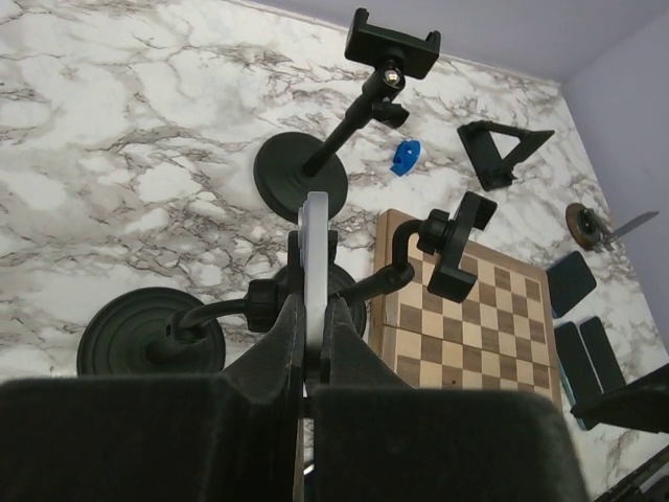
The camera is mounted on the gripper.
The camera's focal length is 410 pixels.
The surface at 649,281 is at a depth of 795 mm.
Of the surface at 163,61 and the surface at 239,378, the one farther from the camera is the surface at 163,61.
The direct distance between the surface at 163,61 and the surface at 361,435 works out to 493 mm.
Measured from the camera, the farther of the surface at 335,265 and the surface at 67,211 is the surface at 335,265.
